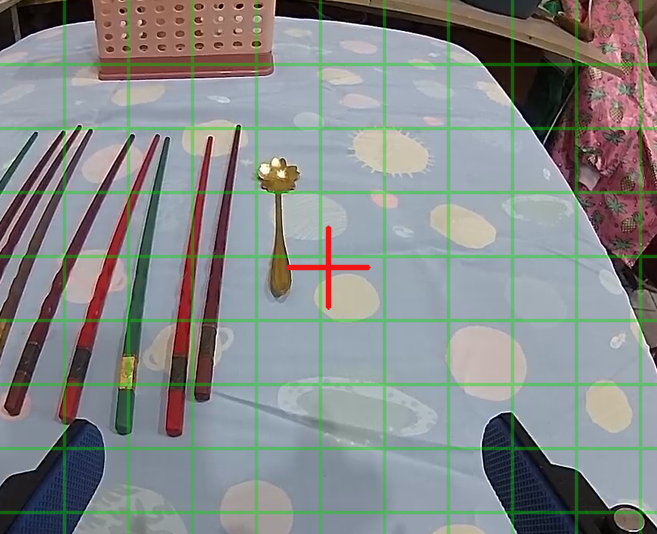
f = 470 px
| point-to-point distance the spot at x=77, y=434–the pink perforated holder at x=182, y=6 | 422 mm |
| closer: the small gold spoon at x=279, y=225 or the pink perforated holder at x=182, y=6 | the small gold spoon |
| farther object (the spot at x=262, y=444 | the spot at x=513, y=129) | the spot at x=513, y=129 |
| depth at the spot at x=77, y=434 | 90 mm |
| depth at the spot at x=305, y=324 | 242 mm |
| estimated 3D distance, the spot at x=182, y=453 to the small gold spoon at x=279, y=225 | 156 mm |
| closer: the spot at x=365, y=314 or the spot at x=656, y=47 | the spot at x=365, y=314 |
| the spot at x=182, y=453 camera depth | 185 mm |
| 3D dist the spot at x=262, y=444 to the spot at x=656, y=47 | 1487 mm |
